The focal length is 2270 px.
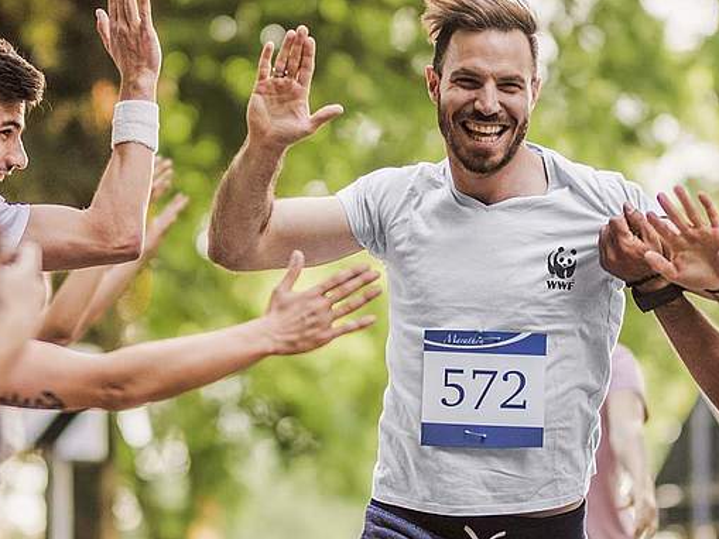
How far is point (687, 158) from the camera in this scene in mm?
25565

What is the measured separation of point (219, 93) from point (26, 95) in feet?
43.1

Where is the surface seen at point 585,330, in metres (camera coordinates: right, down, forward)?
(0.56, 0.15, 5.63)

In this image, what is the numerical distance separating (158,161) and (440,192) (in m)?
1.83

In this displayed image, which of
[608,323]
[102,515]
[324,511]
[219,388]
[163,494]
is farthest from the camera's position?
[324,511]

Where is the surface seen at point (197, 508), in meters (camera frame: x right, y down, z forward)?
(-1.88, 2.77, 26.31)

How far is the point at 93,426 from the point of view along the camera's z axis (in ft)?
48.8

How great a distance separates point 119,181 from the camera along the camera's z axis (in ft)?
18.5

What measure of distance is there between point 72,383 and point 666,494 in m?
13.5

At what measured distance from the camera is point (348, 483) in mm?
24237

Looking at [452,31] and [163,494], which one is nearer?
[452,31]

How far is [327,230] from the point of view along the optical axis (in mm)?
5791

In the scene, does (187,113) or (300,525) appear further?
(300,525)

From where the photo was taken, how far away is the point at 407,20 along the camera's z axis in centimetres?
1914

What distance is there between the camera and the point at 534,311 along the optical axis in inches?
219

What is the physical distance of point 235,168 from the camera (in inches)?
221

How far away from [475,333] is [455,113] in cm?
57

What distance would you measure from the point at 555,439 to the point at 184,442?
1806 cm

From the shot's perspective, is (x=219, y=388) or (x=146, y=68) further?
(x=219, y=388)

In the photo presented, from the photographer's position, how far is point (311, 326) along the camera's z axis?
4.83 meters

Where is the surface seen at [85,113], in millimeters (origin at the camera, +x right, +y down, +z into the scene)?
(-2112, -1204, 17766)

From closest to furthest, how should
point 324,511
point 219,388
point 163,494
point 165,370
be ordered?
point 165,370 < point 219,388 < point 163,494 < point 324,511

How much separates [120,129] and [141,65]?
178 mm
